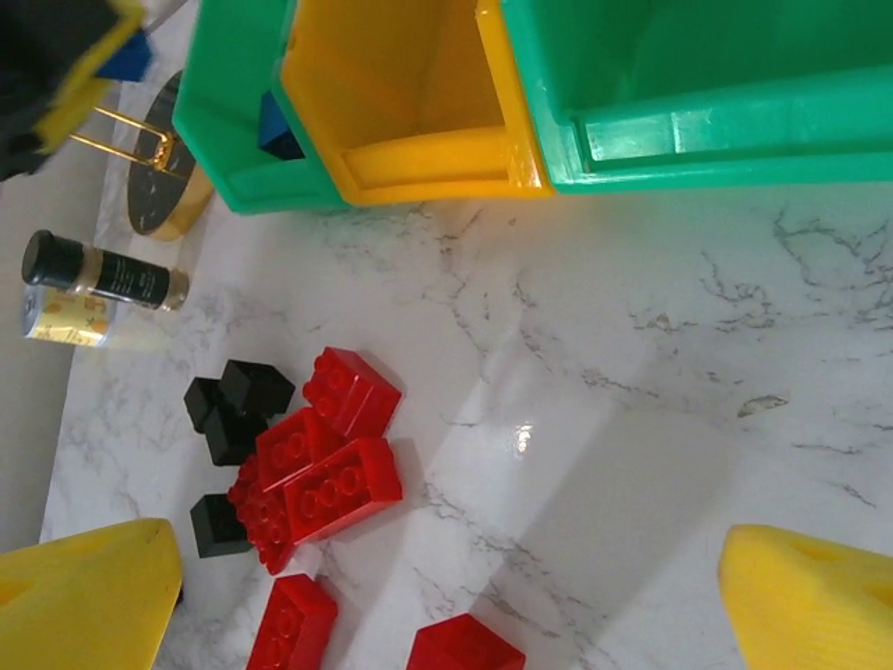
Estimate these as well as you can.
Where would the small bottle at <63, 264> land, top or bottom, once the image is given a quarter-turn clockwise?
top
Poking the red lego at <302, 613> so it moves away from the image's vertical centre line: right or left side?
right
Does nudging the small bottle at <63, 264> toward the right edge of the picture mean closing in on the red lego at <302, 613> sideways?
yes
Which side of the photo, bottom or top, should a crop start from so that the small bottle at <63, 264> disappears before the red lego at <302, 613>?
top
